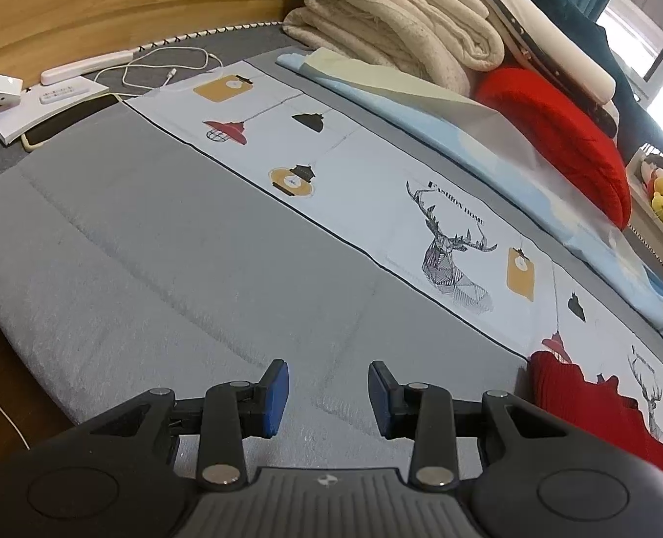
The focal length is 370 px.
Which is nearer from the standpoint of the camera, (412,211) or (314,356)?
(314,356)

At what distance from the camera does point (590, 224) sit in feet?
2.778

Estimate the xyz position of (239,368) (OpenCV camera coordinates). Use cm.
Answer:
(-8.4, 9.0, 31.5)

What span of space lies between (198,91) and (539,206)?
790 millimetres

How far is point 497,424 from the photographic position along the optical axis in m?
0.076

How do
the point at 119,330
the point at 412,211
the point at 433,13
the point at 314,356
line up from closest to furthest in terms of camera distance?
the point at 119,330
the point at 314,356
the point at 412,211
the point at 433,13

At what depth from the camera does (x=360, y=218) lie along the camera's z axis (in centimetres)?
50.4

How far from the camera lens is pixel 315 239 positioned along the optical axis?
0.447m

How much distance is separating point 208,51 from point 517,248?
784 millimetres

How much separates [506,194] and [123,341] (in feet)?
2.577

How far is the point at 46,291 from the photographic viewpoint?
10.93 inches

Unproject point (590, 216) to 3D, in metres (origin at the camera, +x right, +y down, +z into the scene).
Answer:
(0.737, -0.155, 0.839)

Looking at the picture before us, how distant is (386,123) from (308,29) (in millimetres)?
441

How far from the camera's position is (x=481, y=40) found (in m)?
0.757

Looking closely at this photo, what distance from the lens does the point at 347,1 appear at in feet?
2.547

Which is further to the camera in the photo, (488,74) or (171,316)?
(488,74)

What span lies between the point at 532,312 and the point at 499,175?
0.387m

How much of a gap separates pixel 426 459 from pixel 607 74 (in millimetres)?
1150

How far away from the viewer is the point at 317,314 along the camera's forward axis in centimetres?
38.3

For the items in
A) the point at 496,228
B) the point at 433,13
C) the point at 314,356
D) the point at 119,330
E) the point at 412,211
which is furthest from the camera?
the point at 433,13

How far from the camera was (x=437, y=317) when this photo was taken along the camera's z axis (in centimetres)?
44.3

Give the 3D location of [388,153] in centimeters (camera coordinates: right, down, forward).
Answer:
(10.7, -21.9, 66.0)

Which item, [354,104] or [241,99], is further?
[354,104]
